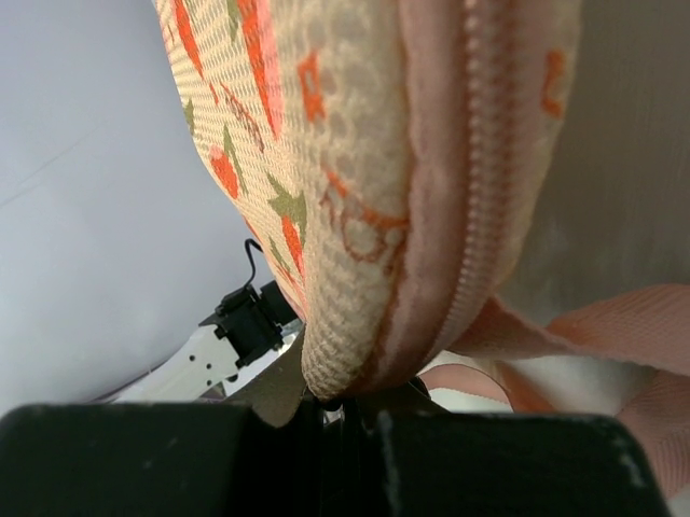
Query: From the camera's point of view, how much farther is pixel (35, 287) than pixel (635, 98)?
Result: 653 millimeters
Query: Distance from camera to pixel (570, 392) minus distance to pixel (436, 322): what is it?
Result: 64 millimeters
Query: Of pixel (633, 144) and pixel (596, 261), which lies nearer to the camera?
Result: pixel (633, 144)
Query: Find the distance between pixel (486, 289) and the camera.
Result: 66 millimeters
